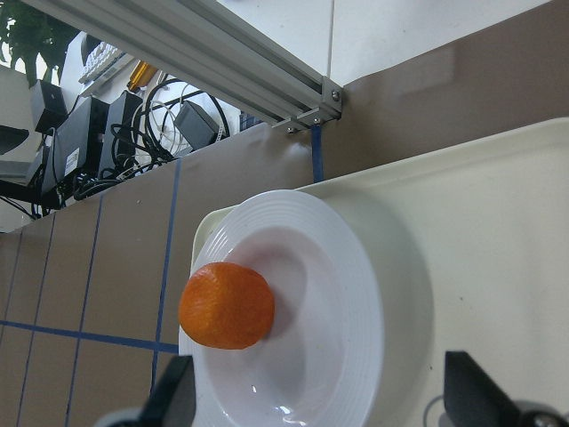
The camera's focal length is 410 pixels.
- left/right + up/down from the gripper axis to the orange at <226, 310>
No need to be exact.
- 6 cm to the left and 3 cm down.
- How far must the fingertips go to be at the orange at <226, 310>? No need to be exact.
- 16 cm.
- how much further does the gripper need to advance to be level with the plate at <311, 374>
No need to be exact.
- 15 cm.
